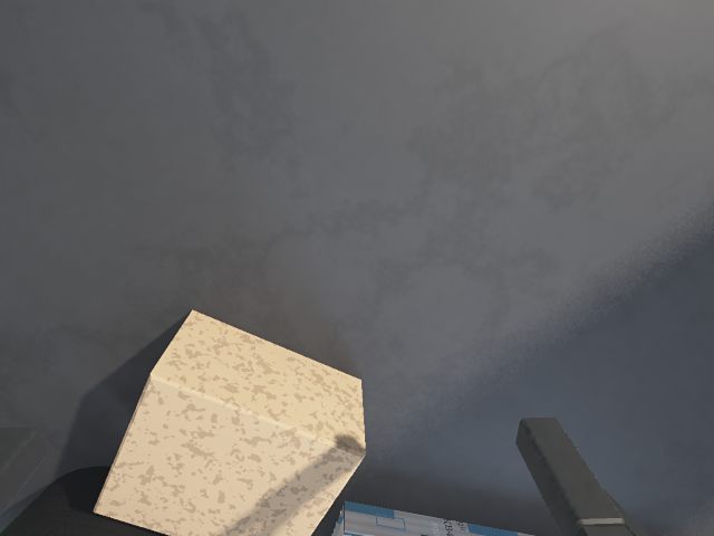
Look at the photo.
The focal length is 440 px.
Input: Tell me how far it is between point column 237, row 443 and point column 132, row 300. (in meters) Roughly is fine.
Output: 0.06
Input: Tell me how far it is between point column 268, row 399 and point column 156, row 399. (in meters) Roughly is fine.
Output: 0.03
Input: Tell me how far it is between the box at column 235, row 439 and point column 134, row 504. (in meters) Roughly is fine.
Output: 0.04
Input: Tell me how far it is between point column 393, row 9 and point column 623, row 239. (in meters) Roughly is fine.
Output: 0.10
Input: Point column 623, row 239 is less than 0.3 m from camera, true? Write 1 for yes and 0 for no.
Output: 1
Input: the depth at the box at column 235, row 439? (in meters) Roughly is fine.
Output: 0.13
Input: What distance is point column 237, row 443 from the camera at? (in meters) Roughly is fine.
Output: 0.13
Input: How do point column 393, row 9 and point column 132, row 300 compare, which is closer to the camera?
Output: point column 393, row 9
